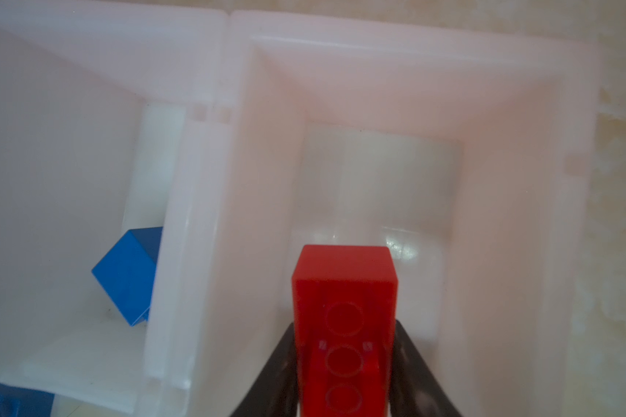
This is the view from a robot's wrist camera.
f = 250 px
### To increase the gap between the small red lego at (345, 281) and the blue square brick at (124, 271) by moving only the small red lego at (345, 281), do I sweep it right or left in the image?
right

### From the camera's view, the small red lego at (345, 281) is on which side of the blue square brick at (124, 271): left or right?
right

### If pixel size alone were used to judge real size, would that method overestimate or underestimate the small red lego at (345, 281) relative to the blue square brick at (124, 271)?
overestimate

